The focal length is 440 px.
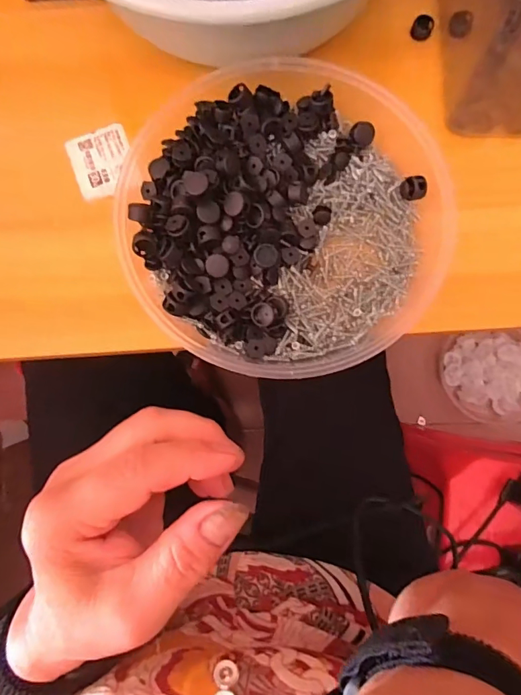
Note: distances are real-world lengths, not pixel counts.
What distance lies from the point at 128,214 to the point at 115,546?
8.58 inches

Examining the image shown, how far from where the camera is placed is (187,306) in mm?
302

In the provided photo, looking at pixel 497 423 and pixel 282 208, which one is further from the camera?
pixel 497 423

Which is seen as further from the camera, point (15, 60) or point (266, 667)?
point (15, 60)

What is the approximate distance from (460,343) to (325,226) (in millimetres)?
588

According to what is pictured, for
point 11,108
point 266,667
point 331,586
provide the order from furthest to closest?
1. point 11,108
2. point 331,586
3. point 266,667

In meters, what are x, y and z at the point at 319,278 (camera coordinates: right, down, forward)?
(0.043, -0.051, 0.325)

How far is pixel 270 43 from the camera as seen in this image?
33.6 centimetres

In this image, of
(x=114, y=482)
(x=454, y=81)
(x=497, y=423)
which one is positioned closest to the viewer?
(x=114, y=482)

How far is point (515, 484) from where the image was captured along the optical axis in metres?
0.508

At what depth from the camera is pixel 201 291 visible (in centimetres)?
30.9

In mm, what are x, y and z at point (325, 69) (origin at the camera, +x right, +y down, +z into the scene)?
(47, -203, 320)

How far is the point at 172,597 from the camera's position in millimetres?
165

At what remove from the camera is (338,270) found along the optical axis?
328mm

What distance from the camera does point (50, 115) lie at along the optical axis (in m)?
0.419

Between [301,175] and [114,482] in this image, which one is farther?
[301,175]

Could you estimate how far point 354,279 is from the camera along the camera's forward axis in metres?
0.326

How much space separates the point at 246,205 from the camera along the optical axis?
0.303 m

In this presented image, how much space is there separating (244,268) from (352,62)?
0.232 metres

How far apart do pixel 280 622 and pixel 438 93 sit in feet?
1.359

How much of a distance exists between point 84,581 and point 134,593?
0.065ft

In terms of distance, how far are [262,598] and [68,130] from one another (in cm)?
45.1
